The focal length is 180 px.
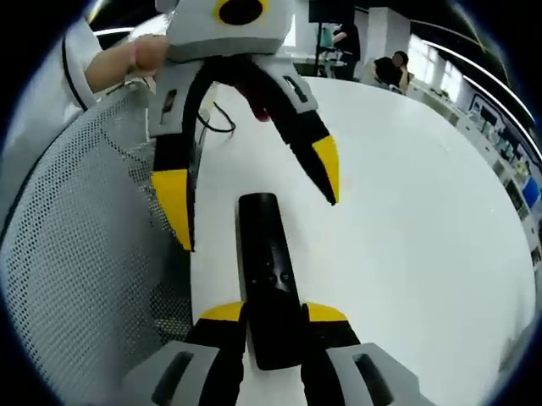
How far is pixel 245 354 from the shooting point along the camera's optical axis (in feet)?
0.329

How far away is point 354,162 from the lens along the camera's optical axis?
22.1 cm

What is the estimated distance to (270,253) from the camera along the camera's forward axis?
0.441 feet

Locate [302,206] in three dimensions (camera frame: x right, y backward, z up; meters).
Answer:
(0.030, -0.179, 0.009)

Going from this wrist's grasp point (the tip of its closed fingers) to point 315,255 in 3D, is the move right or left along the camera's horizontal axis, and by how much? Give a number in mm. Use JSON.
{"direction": "right", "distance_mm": 26}

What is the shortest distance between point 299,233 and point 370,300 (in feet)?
0.295

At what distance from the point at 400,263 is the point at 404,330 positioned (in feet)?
0.220

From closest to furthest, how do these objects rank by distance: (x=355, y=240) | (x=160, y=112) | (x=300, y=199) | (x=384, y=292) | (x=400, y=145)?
(x=160, y=112)
(x=384, y=292)
(x=355, y=240)
(x=300, y=199)
(x=400, y=145)

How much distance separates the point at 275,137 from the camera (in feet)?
0.840

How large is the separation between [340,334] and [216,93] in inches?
23.71

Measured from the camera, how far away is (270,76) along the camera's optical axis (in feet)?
0.315

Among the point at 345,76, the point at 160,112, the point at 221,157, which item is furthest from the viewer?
the point at 345,76

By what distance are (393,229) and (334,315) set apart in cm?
12.8

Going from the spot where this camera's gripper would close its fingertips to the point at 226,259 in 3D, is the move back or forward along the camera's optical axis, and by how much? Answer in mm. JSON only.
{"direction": "forward", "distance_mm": 21}

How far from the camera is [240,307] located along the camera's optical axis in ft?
0.327

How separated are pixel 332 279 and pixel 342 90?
1.936 ft

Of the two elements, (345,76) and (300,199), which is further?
(345,76)

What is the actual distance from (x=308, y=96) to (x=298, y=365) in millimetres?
194

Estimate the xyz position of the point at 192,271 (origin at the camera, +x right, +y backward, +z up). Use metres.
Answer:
(-0.071, -0.142, -0.049)

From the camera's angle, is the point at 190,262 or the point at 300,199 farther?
the point at 300,199

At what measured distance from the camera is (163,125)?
8.1 centimetres

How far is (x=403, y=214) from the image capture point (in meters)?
0.170

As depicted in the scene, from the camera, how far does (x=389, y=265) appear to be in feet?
0.456

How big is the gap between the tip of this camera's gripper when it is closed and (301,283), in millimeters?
14

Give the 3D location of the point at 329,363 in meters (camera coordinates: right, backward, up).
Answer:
(0.020, -0.046, -0.053)

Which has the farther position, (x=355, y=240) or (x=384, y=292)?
(x=355, y=240)

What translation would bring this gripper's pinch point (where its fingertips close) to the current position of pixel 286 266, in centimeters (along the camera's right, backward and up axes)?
(-0.1, -0.5, 1.7)
